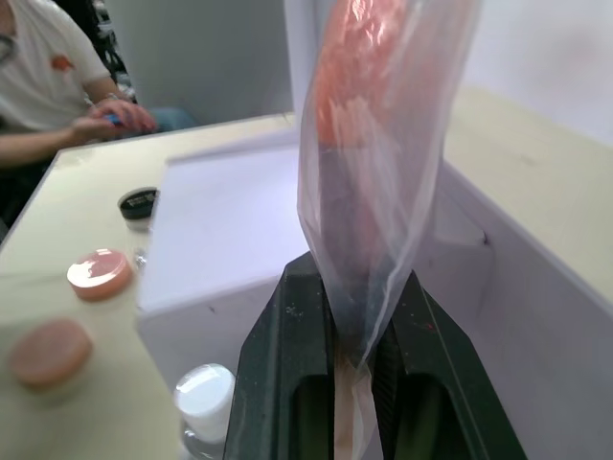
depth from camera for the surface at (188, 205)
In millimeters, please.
251
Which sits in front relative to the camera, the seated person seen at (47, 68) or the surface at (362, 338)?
surface at (362, 338)
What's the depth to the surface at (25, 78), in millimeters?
885
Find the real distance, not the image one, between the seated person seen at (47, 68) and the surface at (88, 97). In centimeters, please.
10.4
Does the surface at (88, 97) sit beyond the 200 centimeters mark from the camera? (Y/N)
N
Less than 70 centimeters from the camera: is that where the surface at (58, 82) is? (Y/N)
N
